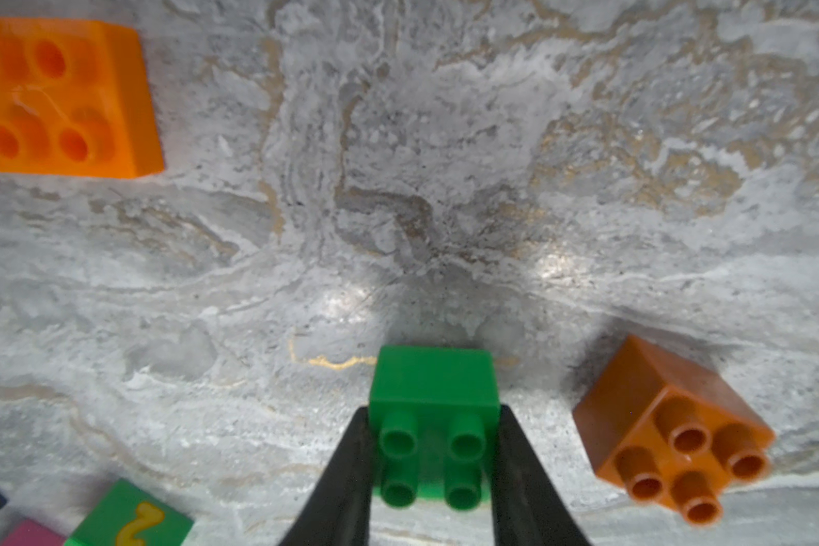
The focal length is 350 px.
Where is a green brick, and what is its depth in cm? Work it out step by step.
Pixel: (432, 396)
Edge pixels: (370, 424), (496, 431)
Size in pixels = √((496 - 370)² + (431 - 424)²) = 126 px
Real size ≈ 3.0 cm
Distance = focal length · real size / size in pixels = 350 · 3.0 / 126 = 8.3 cm
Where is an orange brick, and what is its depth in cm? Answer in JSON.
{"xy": [53, 103], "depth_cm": 8.0}
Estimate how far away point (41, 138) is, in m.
0.083
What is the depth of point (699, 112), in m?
0.082
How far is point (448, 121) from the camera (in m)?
0.085
